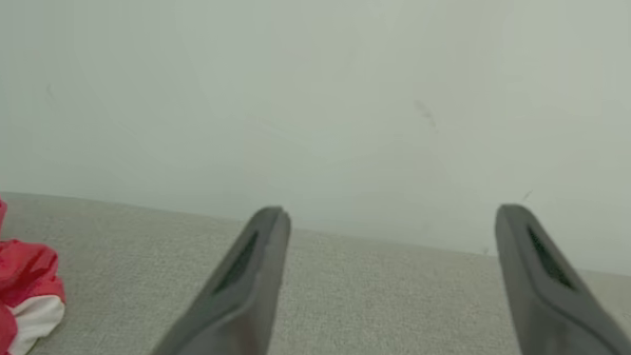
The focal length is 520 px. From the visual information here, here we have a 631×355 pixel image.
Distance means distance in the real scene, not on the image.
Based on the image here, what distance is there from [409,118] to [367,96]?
59mm

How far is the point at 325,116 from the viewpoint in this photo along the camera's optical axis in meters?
0.623

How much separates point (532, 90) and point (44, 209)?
523mm

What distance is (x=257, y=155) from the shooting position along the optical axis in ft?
2.117

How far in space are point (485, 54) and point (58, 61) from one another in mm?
486

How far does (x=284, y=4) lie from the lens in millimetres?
573

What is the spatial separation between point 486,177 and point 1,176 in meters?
0.595

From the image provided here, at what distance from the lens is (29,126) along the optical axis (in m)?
0.638

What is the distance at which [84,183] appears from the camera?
2.182ft

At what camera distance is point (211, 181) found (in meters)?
0.661

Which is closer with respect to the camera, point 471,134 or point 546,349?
point 546,349

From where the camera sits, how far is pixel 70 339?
29.7cm

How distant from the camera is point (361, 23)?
0.579 m

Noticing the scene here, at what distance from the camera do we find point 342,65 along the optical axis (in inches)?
23.55

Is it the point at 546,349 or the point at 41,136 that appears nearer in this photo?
the point at 546,349

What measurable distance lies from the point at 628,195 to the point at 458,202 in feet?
0.776

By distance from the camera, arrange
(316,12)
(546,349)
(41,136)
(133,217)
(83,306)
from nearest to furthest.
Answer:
(546,349) → (83,306) → (133,217) → (316,12) → (41,136)

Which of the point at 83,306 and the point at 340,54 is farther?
the point at 340,54

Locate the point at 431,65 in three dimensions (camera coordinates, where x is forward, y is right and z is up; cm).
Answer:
(59.6, 13.5, 13.1)

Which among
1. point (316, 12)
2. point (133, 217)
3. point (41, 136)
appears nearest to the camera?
point (133, 217)

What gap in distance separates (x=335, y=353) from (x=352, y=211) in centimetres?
37.1

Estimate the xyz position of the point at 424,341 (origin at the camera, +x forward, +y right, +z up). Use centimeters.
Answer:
(33.0, 6.9, -10.4)

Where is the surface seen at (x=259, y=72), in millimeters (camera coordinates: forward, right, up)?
(604, -64, 121)
